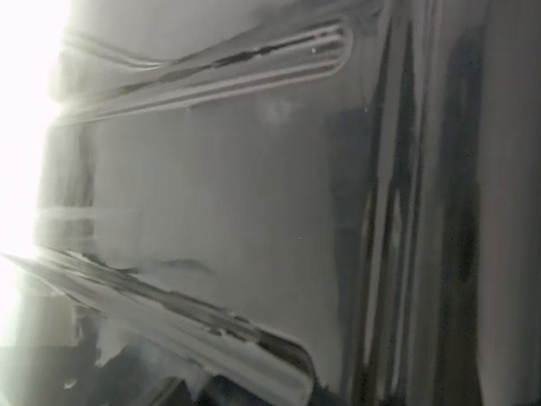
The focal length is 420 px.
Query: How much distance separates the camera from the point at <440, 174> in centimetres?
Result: 7
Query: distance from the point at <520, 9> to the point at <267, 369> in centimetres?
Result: 9
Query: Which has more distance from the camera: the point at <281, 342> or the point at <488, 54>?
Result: point at <281, 342>
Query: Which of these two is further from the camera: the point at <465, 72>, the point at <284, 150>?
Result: point at <284, 150>
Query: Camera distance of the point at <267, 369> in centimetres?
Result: 10
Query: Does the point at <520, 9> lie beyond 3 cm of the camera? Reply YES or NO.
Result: YES
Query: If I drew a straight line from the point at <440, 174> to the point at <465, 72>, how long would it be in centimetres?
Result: 2
